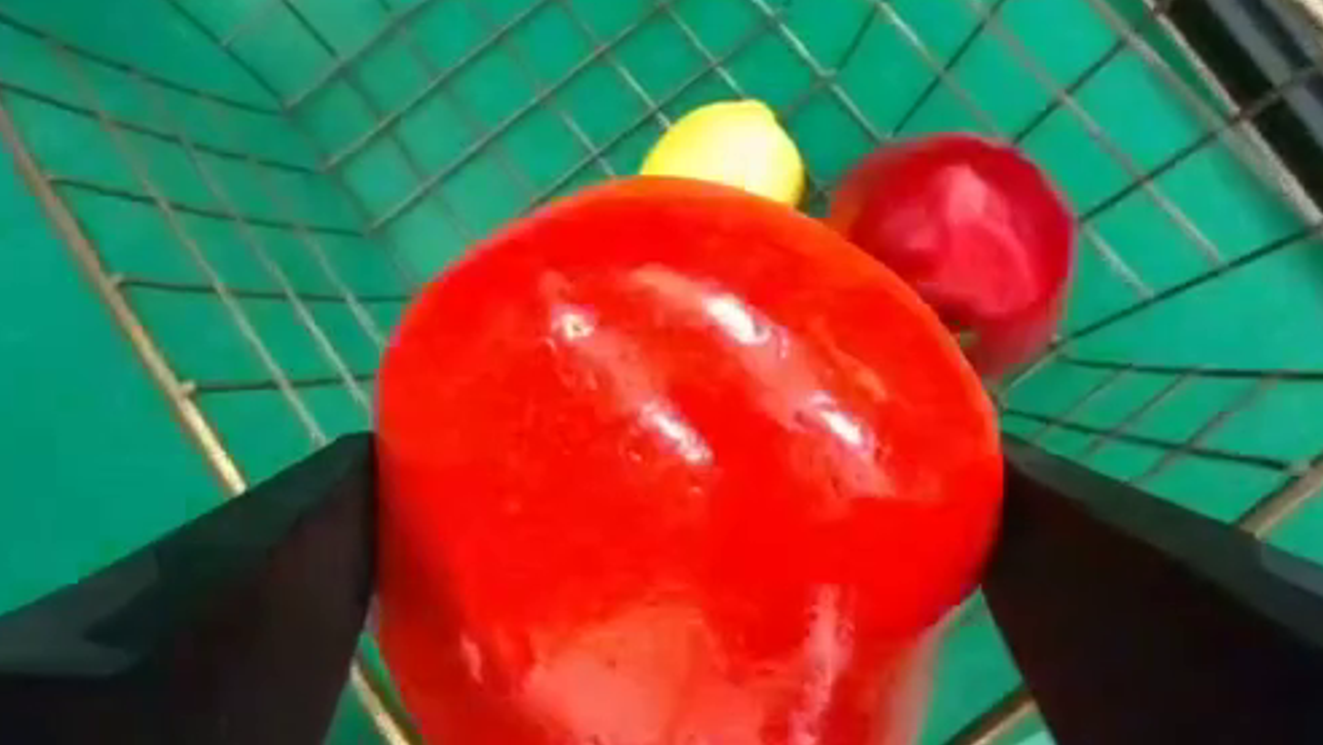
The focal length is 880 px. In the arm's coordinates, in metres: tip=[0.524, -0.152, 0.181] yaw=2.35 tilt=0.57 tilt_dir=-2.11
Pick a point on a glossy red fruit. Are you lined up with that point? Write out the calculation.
Glossy red fruit: pixel (681, 485)
Going straight down, the gripper lands at: (699, 484)
Gap right in the image: about 0.001 m
Gap up in the image: about -0.001 m
Image right, in the arm's axes = (cos(yaw), sin(yaw)) = (cos(2.35), sin(2.35)) = (-0.703, 0.711)
Image up, in the arm's axes = (-sin(yaw), cos(yaw)) = (-0.711, -0.703)
Move = gap right * image right + gap up * image up = 0.001 * (-0.703, 0.711) + (-0.001) * (-0.711, -0.703) = (0.000, 0.001) m
Target = tip + move = (0.524, -0.152) + (0.000, 0.001) = (0.524, -0.151) m
Length of the move = sqrt(0.000^2 + 0.001^2) = 0.001 m
Lined up (within 0.02 m)? 0.001 < 0.02, so yes
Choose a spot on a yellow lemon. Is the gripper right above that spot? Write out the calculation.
Yellow lemon: pixel (727, 149)
Going straight down, the gripper lands at: (699, 484)
Gap right in the image: about 0.002 m
Gap up in the image: about 0.096 m
Image right, in the arm's axes = (cos(yaw), sin(yaw)) = (cos(2.35), sin(2.35)) = (-0.703, 0.711)
Image up, in the arm's axes = (-sin(yaw), cos(yaw)) = (-0.711, -0.703)
Move = gap right * image right + gap up * image up = 0.002 * (-0.703, 0.711) + 0.096 * (-0.711, -0.703) = (-0.070, -0.066) m
Target = tip + move = (0.524, -0.152) + (-0.070, -0.066) = (0.454, -0.218) m
Length of the move = sqrt((-0.070)^2 + (-0.066)^2) = 0.096 m
Lined up (within 0.02 m)? 0.096 >= 0.02, so no
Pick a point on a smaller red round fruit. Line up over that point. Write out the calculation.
Smaller red round fruit: pixel (958, 235)
Going straight down, the gripper lands at: (699, 484)
Gap right in the image: about 0.058 m
Gap up in the image: about 0.062 m
Image right, in the arm's axes = (cos(yaw), sin(yaw)) = (cos(2.35), sin(2.35)) = (-0.703, 0.711)
Image up, in the arm's axes = (-sin(yaw), cos(yaw)) = (-0.711, -0.703)
Move = gap right * image right + gap up * image up = 0.058 * (-0.703, 0.711) + 0.062 * (-0.711, -0.703) = (-0.085, -0.002) m
Target = tip + move = (0.524, -0.152) + (-0.085, -0.002) = (0.439, -0.154) m
Length of the move = sqrt((-0.085)^2 + (-0.002)^2) = 0.085 m
Lined up already (within 0.02 m)? 0.085 >= 0.02, so no
